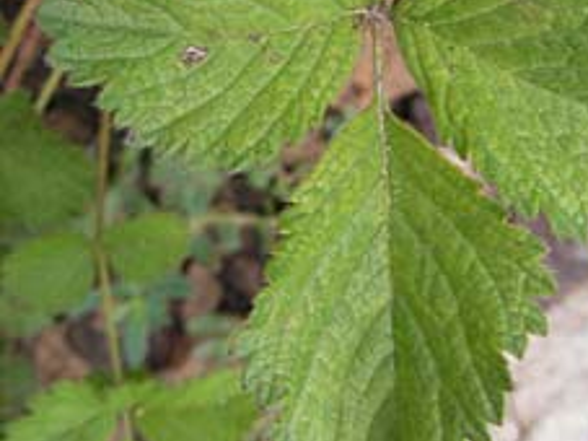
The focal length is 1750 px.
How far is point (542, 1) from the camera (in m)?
0.245
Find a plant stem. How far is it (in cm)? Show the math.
Position in the image: (102, 250)
Endpoints: (102, 112), (115, 382)
Apparent size = sqrt((115 - 102)^2 + (382 - 112)^2) = 270 px
Actual size ≈ 4.8 cm
Distance = focal length * actual size / apparent size = 1750 * 4.8 / 270 = 31.1 cm
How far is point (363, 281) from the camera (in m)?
0.248
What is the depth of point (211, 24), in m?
0.248
